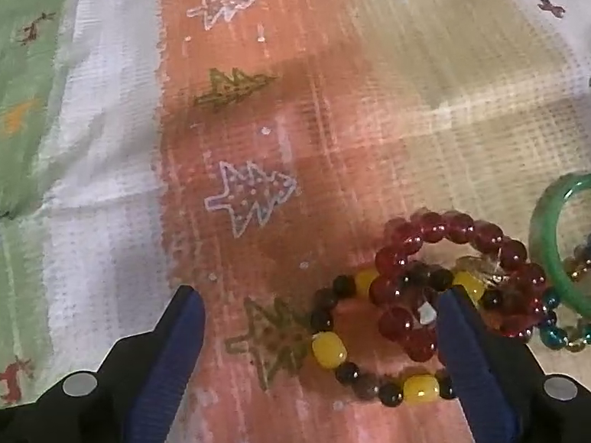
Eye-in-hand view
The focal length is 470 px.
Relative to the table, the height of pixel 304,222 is 0.0 cm.
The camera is 18.9 cm above the table.
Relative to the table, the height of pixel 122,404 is 11.6 cm.
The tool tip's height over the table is 5.7 cm.
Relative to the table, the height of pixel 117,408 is 11.6 cm.
